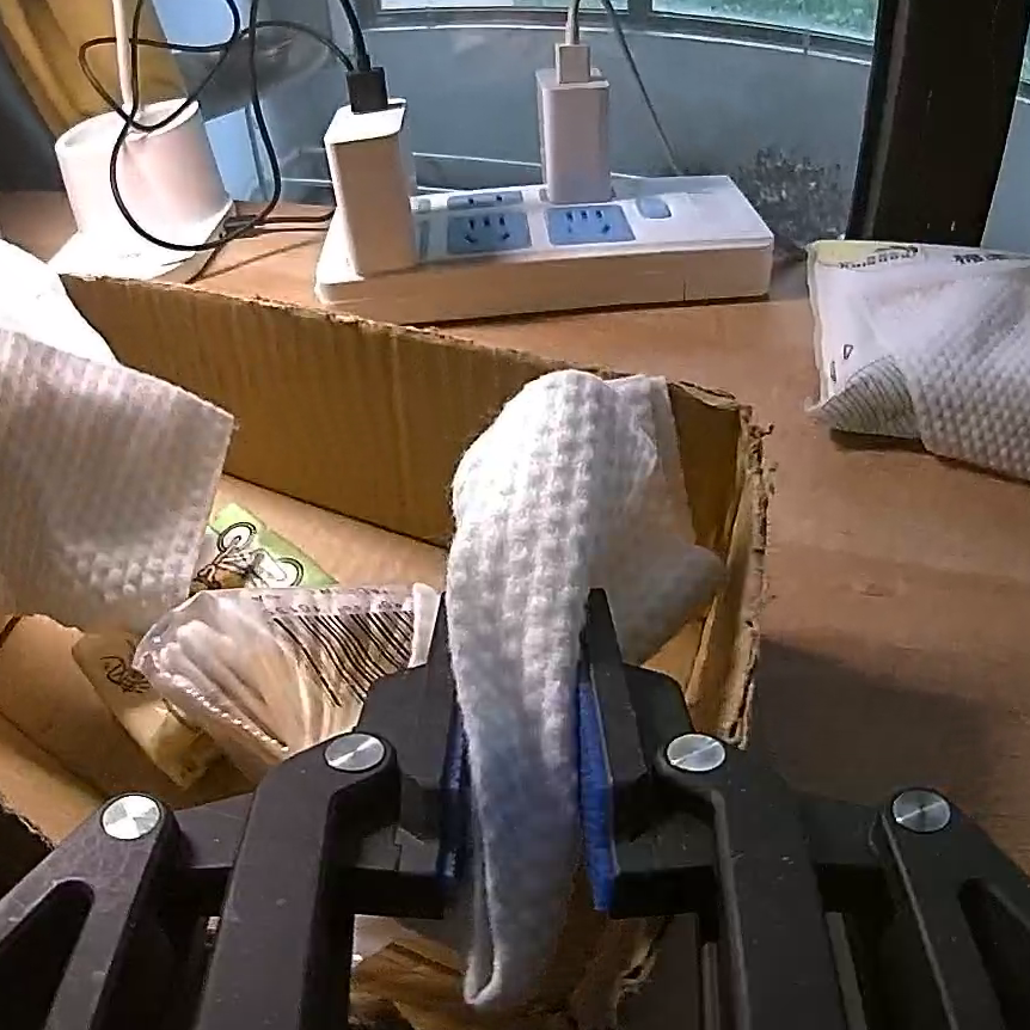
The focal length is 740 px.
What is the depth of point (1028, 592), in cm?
17.7
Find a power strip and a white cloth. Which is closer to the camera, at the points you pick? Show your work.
Power strip: at (666, 238), depth ≈ 29.0 cm
White cloth: at (83, 513), depth ≈ 15.0 cm
Comparison: 15.0 < 29.0
Answer: white cloth
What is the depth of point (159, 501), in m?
0.16
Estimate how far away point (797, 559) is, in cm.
19.9
